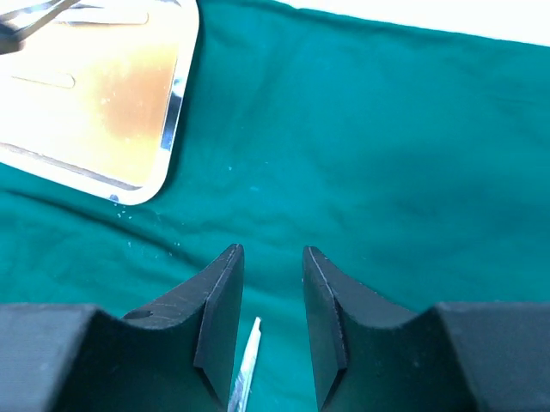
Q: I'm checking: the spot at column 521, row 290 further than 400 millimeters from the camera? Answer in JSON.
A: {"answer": false}
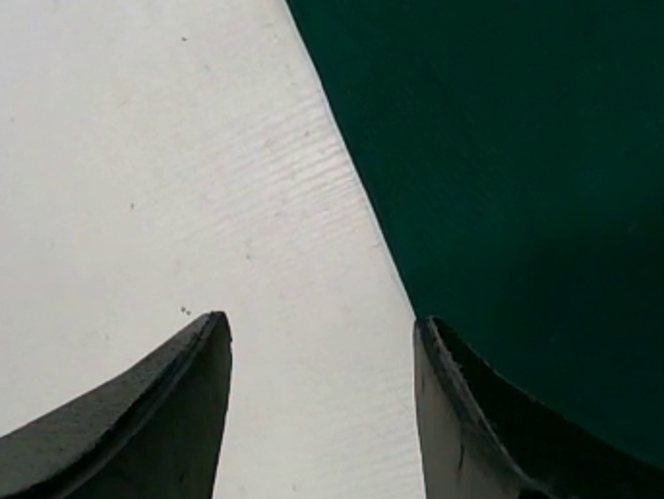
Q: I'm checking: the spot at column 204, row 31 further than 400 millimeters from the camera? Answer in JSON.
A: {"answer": false}
